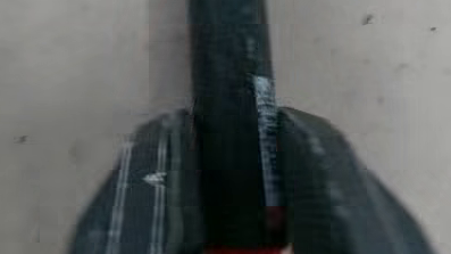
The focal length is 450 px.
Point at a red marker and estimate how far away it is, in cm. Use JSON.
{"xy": [225, 22], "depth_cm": 9.6}
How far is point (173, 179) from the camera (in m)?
0.070
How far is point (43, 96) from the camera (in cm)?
10.4
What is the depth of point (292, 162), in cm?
8.3
